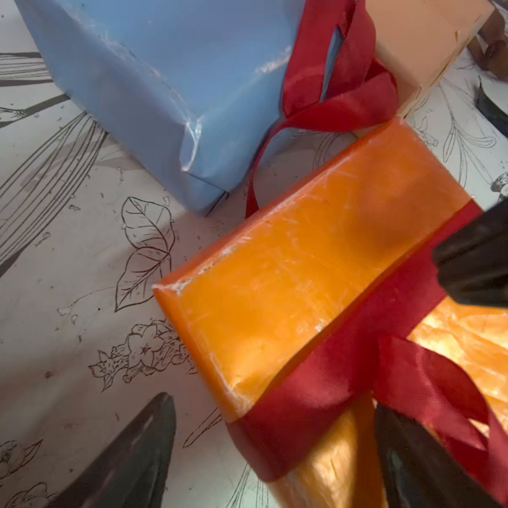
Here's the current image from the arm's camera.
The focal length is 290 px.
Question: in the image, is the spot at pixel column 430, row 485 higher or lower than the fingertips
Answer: Lower

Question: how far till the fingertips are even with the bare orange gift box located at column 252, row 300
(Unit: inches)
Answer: 0.7 in

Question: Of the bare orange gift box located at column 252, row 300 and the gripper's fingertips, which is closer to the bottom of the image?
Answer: The gripper's fingertips

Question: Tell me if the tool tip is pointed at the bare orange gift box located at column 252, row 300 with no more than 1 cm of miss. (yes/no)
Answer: No

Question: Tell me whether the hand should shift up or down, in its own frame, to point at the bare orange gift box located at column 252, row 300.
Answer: Up

